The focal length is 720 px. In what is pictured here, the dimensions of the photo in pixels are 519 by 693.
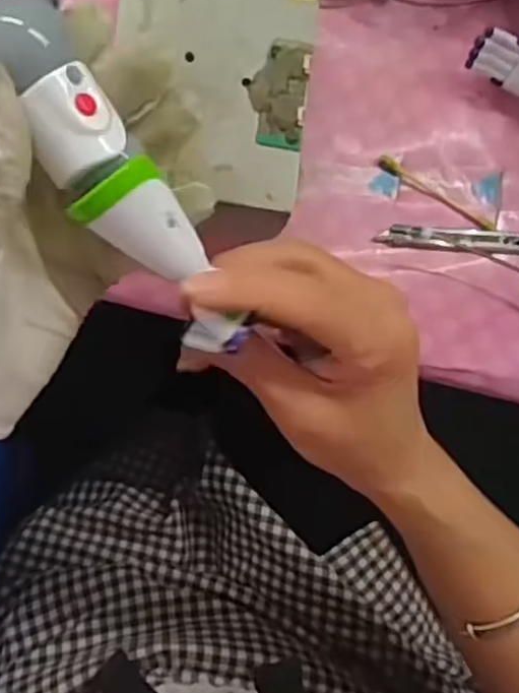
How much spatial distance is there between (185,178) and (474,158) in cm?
17.4

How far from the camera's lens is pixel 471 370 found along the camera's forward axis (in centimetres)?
39.2

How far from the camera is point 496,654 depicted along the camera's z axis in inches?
13.65

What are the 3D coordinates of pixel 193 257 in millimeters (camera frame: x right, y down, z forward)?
(-23, -31, 249)

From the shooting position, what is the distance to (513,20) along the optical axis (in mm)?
409

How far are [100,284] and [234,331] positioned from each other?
57 millimetres

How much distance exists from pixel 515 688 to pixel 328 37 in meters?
0.342

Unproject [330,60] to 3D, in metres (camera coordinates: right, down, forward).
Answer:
(0.039, -0.156, 0.391)

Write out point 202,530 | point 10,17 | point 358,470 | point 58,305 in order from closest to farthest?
1. point 10,17
2. point 58,305
3. point 358,470
4. point 202,530

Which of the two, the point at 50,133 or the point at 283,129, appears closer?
the point at 50,133

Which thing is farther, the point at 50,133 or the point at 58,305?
the point at 58,305

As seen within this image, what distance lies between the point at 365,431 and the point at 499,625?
0.421 ft

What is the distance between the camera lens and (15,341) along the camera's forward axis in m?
0.250

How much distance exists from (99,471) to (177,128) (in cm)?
37.9

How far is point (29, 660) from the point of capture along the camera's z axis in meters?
0.451

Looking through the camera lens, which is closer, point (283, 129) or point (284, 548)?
point (283, 129)

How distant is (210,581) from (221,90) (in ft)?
1.063

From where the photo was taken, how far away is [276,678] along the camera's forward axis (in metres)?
0.376

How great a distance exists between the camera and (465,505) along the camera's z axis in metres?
0.324

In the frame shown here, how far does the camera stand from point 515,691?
352 mm

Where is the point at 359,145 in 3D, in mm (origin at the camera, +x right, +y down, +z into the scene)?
(54, -109, 390)

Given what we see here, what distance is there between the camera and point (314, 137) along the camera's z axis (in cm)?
38.7

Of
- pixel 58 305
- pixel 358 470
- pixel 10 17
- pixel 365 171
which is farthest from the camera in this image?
pixel 365 171
